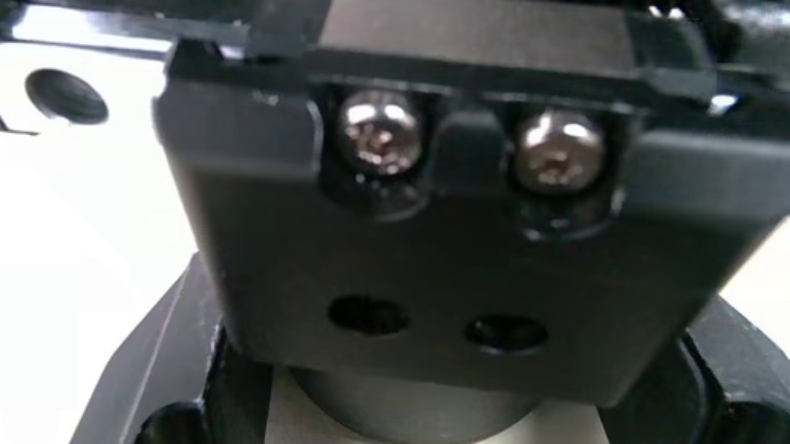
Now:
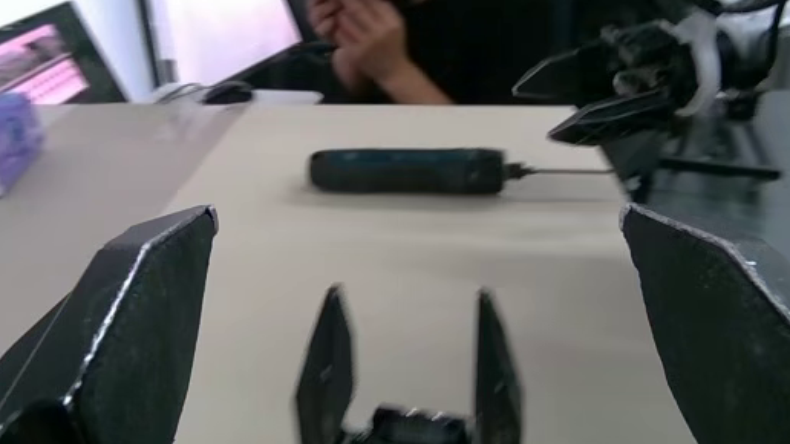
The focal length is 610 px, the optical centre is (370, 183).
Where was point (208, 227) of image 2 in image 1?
on the gripper
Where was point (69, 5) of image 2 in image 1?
out of view
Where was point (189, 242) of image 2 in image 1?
on the gripper
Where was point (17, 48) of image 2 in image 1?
out of view
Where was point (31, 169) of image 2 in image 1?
out of view
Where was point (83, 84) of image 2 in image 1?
out of view
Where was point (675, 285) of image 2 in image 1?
on the gripper
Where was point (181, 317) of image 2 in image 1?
on the gripper
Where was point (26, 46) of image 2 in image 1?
out of view
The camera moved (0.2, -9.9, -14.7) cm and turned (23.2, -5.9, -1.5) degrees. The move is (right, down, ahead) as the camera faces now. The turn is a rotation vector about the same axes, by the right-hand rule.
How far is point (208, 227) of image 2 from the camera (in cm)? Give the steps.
Same point in image 1: it moves with the camera, so can't triangulate
Depth ≈ 10.1 cm
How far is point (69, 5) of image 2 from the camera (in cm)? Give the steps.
Same point in image 1: out of view, so can't triangulate
Depth ≈ 109.6 cm
